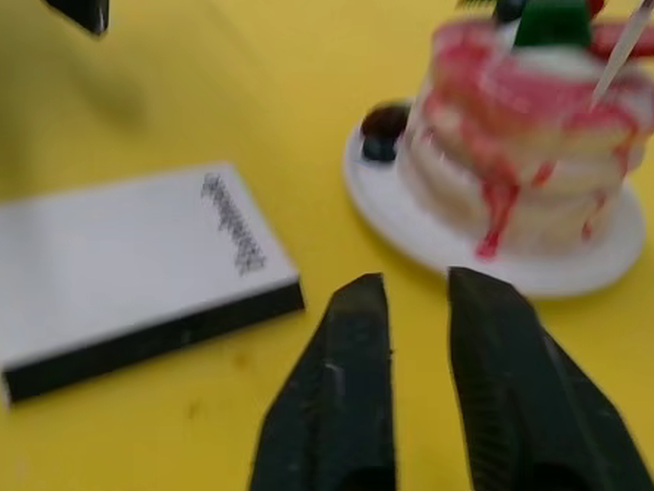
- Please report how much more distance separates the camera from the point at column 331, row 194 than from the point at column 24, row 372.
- 81 mm
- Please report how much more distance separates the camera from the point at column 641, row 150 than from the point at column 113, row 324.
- 25 mm
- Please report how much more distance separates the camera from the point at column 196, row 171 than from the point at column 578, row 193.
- 33 mm
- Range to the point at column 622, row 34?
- 172 mm
